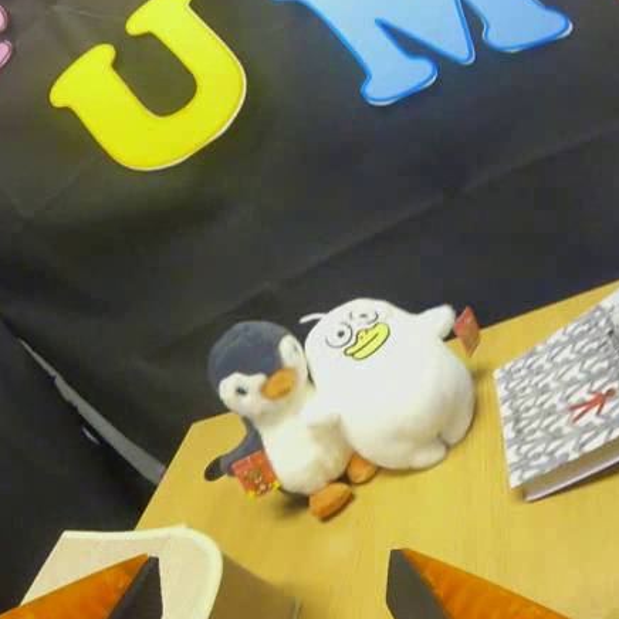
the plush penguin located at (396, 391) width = 0.153 m
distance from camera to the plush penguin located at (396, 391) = 0.402 m
